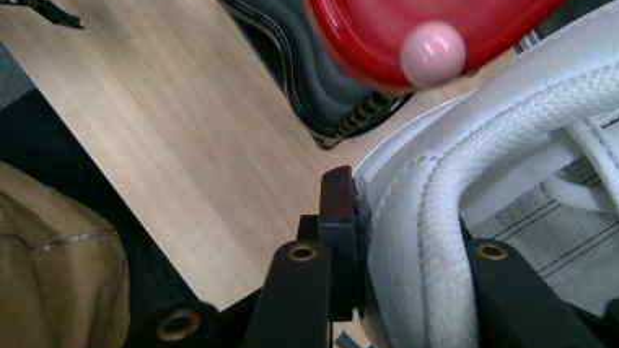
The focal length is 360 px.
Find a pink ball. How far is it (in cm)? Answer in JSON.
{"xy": [434, 52], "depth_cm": 16.8}
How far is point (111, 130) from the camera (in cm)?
45.0
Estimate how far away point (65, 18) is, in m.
0.37
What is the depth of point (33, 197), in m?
0.44
